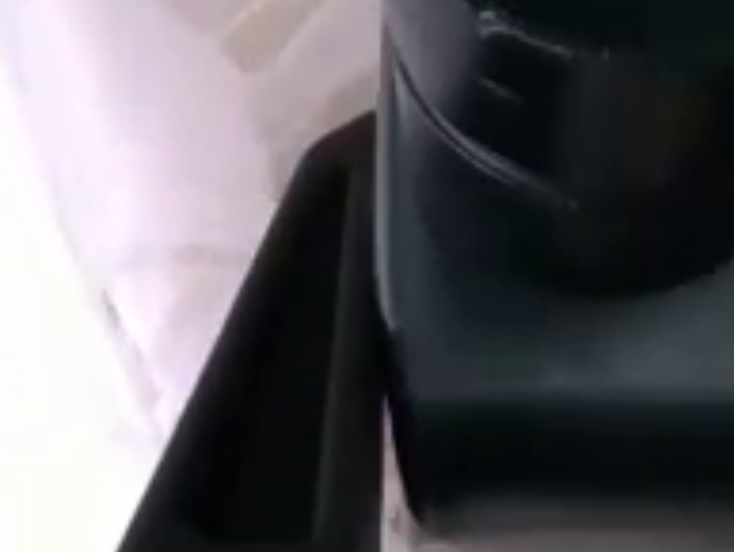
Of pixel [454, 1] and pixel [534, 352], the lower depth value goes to pixel [454, 1].
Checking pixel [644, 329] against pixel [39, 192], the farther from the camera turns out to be pixel [39, 192].
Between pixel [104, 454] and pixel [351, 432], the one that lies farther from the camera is pixel [104, 454].
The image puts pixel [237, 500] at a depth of 9 cm.
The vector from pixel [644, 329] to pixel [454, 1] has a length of 4 cm.
